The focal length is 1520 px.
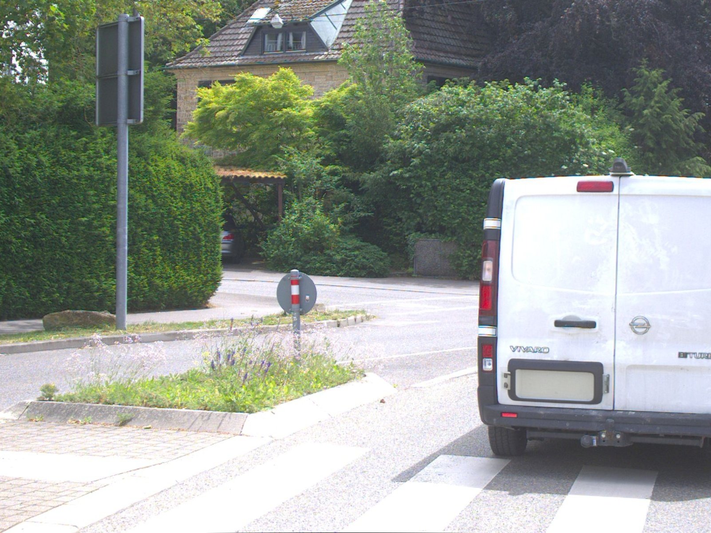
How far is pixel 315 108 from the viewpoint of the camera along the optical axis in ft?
152

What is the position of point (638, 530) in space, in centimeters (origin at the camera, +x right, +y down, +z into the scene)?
(153, 142, 825)

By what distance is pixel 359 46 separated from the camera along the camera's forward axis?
47322 mm

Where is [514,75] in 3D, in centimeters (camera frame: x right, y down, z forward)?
(523, -621, 5004)

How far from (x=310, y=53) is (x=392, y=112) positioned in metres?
9.36

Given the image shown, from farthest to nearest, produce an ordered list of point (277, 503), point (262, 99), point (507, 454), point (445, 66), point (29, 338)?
1. point (445, 66)
2. point (262, 99)
3. point (29, 338)
4. point (507, 454)
5. point (277, 503)

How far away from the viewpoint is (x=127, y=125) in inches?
878

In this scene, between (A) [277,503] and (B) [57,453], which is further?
(B) [57,453]

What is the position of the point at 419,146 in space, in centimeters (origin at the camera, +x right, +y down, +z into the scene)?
(181, -336, 4292)

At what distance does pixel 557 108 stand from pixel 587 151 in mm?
1494

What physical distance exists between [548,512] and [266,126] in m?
37.8

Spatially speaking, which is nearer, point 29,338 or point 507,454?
point 507,454

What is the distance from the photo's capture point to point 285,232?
141 feet

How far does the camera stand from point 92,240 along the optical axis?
25848 millimetres

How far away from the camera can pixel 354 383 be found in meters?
13.9

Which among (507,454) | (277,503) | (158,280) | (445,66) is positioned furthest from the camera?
(445,66)

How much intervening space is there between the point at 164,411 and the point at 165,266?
16041 millimetres

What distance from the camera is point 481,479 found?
32.0 ft

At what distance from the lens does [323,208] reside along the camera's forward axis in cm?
4347

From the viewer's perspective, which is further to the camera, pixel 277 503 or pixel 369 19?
pixel 369 19

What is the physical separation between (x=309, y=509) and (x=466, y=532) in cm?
104

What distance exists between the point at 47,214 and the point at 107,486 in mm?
16773

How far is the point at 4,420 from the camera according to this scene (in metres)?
11.9
